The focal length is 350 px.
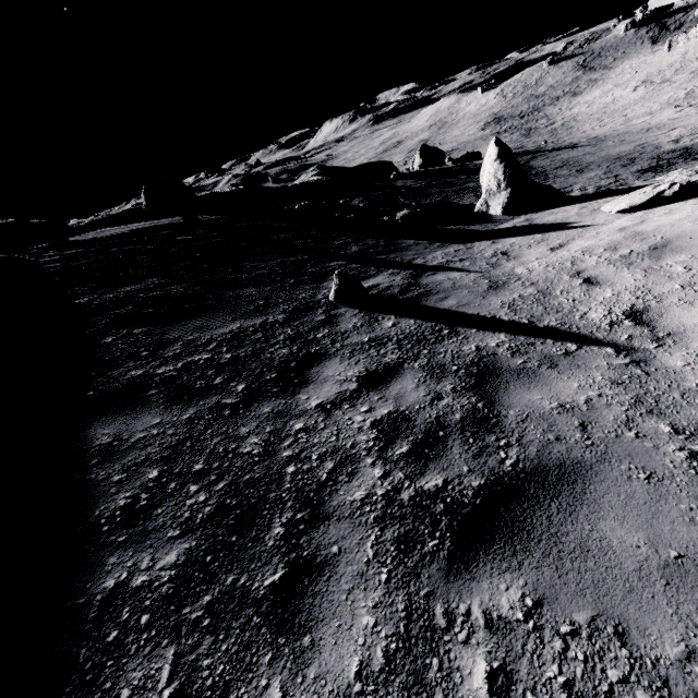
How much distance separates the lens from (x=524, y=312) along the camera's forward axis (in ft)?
16.7

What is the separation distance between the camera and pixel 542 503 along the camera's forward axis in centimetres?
236

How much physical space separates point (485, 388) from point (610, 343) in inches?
69.0

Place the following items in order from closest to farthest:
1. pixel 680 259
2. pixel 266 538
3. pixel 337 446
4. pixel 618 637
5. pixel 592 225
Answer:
pixel 618 637
pixel 266 538
pixel 337 446
pixel 680 259
pixel 592 225

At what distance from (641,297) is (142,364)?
6.72 m

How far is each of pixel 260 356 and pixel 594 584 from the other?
3.99 m

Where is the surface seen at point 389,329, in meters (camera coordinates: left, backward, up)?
(-0.60, -5.11, 0.28)

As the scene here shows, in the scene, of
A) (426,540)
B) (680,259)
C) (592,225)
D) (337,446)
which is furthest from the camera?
(592,225)

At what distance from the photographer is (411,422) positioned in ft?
10.7

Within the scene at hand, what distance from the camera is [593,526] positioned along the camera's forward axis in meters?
2.18

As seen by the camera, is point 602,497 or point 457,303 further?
point 457,303

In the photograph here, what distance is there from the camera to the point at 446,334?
4777 mm

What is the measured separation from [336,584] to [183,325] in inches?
191

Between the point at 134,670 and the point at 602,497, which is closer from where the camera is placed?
the point at 134,670

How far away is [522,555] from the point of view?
208 cm

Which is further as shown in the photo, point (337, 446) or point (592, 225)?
point (592, 225)

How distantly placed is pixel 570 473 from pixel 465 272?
5.33 m

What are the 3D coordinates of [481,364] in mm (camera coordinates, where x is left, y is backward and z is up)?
(-1516, -3992, -181)

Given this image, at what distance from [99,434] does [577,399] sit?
459 centimetres

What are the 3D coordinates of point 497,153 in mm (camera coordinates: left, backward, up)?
(-5539, -12984, 7283)

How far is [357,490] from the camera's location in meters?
2.66

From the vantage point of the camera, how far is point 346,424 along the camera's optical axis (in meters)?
3.35

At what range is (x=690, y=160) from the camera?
18328 mm
